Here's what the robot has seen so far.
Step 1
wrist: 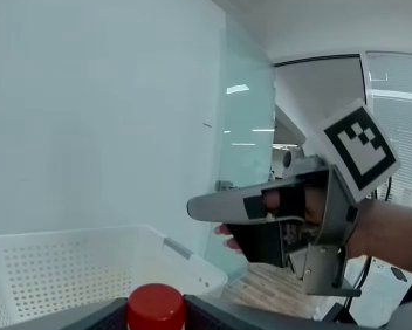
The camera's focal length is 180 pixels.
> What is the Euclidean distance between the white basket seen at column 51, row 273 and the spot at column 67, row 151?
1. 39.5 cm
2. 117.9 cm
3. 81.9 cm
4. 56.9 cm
4
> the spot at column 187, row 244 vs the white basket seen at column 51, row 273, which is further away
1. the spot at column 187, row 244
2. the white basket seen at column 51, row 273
1
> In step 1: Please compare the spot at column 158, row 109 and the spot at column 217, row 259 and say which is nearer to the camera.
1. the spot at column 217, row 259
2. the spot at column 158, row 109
2
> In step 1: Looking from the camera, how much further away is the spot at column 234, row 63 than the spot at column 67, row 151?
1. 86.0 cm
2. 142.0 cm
1
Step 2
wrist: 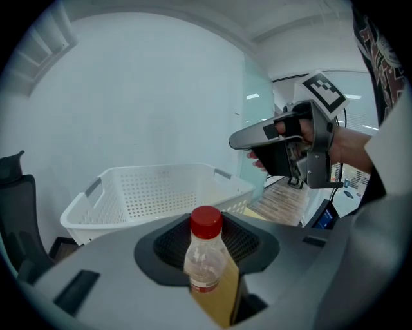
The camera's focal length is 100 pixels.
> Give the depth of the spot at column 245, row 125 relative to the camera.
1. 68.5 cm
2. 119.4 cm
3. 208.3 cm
2
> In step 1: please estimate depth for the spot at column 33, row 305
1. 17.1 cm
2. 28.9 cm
1
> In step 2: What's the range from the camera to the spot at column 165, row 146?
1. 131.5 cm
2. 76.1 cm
2
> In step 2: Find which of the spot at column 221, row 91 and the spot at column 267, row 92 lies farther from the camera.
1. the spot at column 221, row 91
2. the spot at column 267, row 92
2
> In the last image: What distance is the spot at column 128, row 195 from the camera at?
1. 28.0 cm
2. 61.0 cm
1
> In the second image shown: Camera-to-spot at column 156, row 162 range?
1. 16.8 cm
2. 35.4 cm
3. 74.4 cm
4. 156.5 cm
3
